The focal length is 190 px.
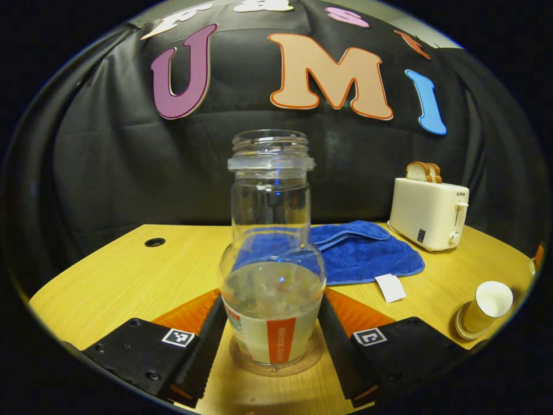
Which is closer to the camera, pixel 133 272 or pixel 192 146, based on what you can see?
pixel 133 272

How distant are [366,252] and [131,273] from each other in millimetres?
405

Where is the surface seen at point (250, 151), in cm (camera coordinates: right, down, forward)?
(-1.2, -3.0, 8.4)

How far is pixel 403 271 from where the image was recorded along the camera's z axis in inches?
8.87

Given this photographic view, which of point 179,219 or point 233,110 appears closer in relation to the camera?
point 233,110

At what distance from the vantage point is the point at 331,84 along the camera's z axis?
0.35 m

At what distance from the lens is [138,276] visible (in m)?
0.23

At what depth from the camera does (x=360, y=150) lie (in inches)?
16.35

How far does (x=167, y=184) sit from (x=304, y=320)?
472mm

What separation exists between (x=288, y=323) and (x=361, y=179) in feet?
1.45

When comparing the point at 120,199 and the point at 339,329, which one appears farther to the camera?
the point at 120,199

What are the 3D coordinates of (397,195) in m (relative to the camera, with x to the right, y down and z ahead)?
(0.318, -0.037, 0.415)

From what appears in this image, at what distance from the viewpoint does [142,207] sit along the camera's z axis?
0.43m

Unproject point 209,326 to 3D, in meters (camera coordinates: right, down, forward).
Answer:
(-0.038, 0.077, 0.081)

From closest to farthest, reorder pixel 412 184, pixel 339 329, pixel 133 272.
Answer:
1. pixel 339 329
2. pixel 133 272
3. pixel 412 184

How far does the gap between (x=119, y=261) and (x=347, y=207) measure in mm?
554

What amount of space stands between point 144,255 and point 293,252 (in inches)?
14.07

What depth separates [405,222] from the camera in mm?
376

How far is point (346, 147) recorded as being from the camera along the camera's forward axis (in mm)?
412

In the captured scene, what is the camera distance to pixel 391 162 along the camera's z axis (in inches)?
16.81

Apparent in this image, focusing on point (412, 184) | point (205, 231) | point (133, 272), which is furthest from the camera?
point (205, 231)

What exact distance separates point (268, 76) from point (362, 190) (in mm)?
407

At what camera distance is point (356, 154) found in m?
0.42
